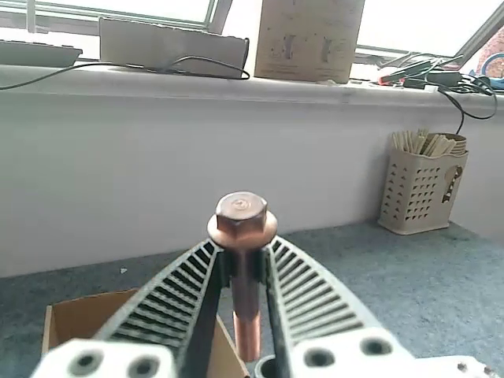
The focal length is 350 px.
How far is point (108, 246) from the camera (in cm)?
51.0
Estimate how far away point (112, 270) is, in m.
0.498
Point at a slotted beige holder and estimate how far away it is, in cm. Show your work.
Position in the image: (420, 188)
Edges: (385, 184), (455, 196)
Span in pixels = √((455 − 385)² + (196 − 184)²) = 71 px
True span ≈ 14.1 cm
Depth = focal length × true span / span in pixels = 350 × 14.1 / 71 = 69.5 cm
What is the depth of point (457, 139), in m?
0.659
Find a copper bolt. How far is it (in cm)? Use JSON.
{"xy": [243, 268], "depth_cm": 12.1}
